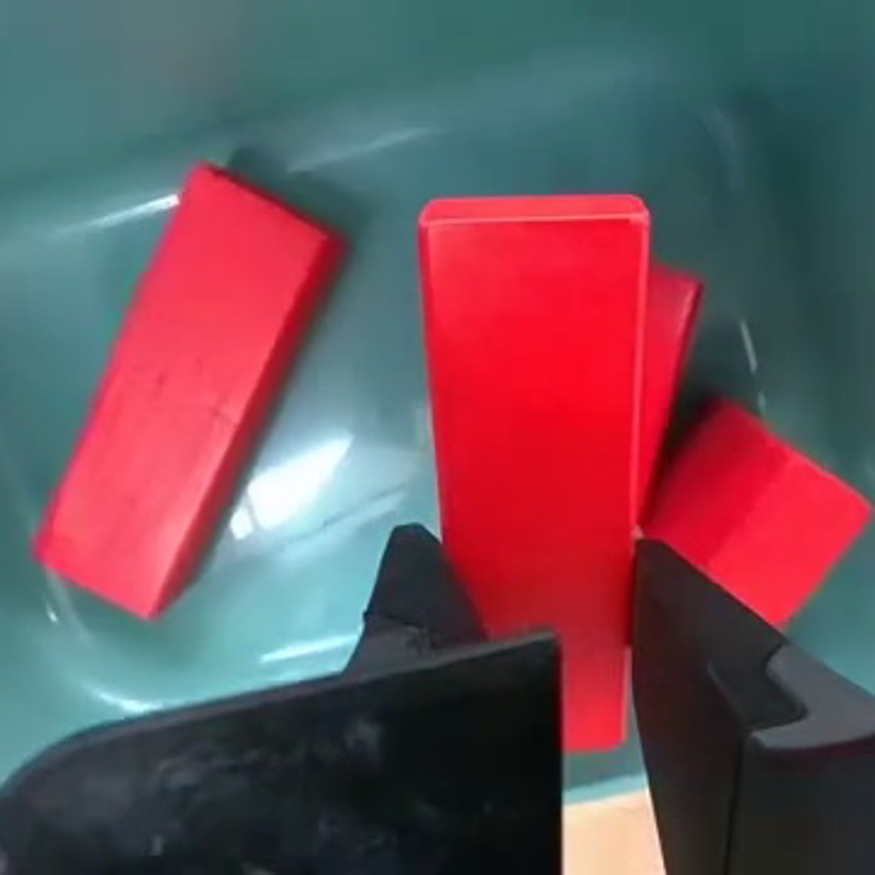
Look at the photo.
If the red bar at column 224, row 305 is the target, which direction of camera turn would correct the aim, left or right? left
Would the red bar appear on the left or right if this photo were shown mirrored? right
